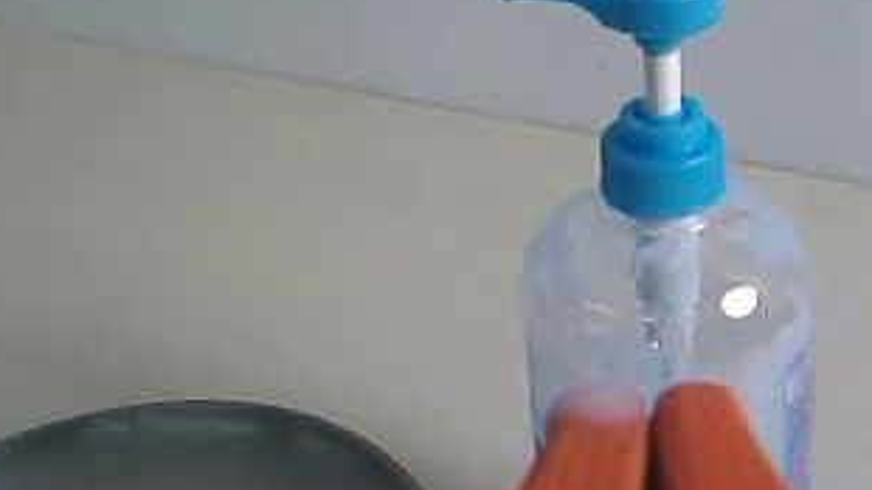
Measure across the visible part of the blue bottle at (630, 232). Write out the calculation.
Real span ≈ 7.1 cm
Endpoints: (534, 240), (792, 221)
Span in the image = √((792 - 534)² + (240 - 221)²) = 259 px
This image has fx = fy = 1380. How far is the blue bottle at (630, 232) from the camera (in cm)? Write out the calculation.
Distance from the camera = focal length × real span / span in the image = 1380 × 7.1 / 259 = 37.8 cm
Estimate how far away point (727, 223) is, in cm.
36.5
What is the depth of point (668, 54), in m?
0.343
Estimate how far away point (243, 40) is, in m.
0.852
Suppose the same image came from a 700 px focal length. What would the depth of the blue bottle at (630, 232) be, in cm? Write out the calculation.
Distance from the camera = focal length × real span / span in the image = 700 × 7.1 / 259 = 19.2 cm
